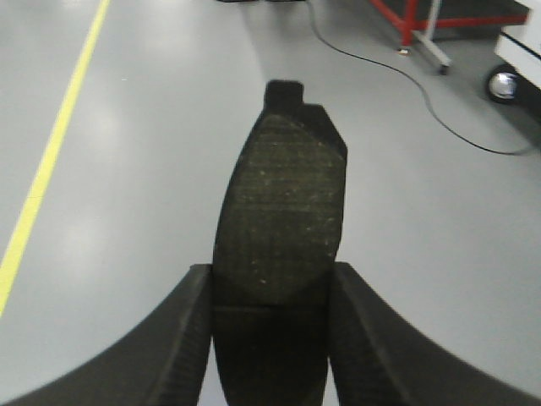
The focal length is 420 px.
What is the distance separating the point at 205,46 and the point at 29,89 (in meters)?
1.03

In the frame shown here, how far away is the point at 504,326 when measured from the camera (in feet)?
3.96

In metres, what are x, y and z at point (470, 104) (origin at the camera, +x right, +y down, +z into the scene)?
(1.021, -0.435, 2.139)

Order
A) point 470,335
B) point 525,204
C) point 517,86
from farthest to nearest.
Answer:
point 517,86, point 525,204, point 470,335

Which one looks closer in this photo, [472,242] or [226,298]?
[226,298]

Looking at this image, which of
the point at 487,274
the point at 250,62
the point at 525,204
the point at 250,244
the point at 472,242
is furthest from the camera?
the point at 250,62

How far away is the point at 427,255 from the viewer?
1400mm

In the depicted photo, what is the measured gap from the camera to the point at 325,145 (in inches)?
4.57

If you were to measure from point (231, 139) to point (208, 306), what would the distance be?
5.887ft

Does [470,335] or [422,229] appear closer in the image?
[470,335]

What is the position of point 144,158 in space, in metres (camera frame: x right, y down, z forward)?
(-0.527, -0.133, 1.773)

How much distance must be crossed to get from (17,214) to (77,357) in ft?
2.19

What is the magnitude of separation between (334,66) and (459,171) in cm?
105.2

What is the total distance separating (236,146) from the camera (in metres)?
1.83

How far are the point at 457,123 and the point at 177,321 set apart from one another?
215.9 cm

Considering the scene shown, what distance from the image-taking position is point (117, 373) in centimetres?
7.2

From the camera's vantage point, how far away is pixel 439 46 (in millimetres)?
2674

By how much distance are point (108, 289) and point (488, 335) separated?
1115 millimetres

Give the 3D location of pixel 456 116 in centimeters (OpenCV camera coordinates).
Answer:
(91.3, -36.1, 205.8)

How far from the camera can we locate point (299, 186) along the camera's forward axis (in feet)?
0.39

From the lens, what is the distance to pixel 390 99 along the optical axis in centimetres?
218.1

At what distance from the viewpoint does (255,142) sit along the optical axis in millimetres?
116
